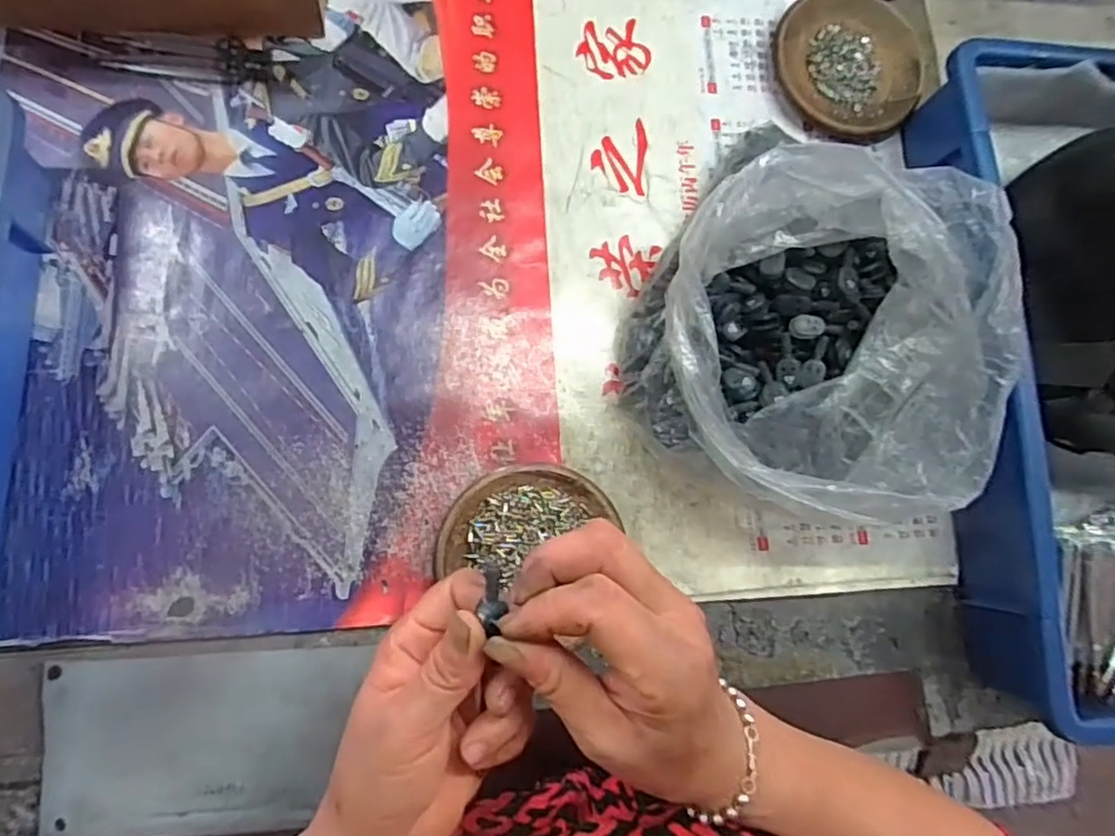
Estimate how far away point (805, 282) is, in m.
0.341
